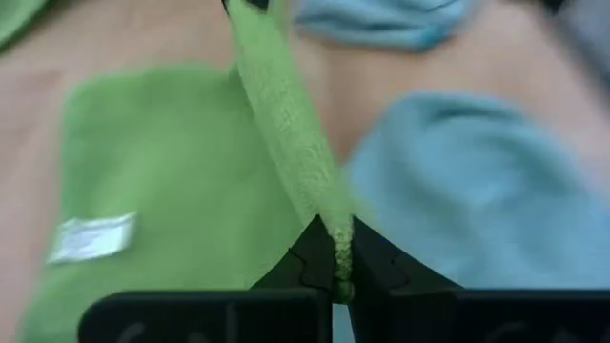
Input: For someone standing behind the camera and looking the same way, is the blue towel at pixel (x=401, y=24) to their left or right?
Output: Right
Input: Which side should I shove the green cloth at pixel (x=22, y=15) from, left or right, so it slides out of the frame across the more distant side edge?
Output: Left
